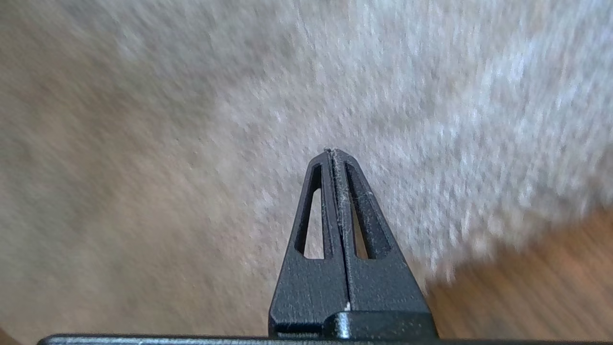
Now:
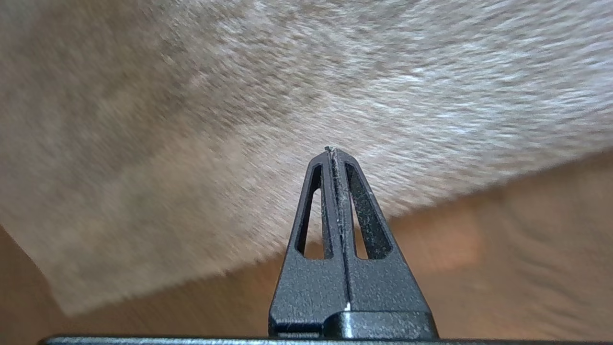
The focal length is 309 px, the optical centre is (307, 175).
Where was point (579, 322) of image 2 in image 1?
out of view
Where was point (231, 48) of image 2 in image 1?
out of view
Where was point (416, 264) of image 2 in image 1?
out of view
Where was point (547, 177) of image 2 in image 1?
out of view
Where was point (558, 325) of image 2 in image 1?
out of view
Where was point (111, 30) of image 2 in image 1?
out of view
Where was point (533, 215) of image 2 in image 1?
out of view
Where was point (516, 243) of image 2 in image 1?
out of view
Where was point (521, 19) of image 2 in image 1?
out of view
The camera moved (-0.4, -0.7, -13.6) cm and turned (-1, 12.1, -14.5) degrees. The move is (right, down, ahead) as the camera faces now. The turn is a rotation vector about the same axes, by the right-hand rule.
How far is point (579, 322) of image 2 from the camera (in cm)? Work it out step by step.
Same point in image 1: out of view, so can't triangulate
Depth ≈ 23.8 cm
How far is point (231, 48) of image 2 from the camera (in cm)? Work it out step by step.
Same point in image 1: out of view, so can't triangulate
Depth ≈ 24.1 cm
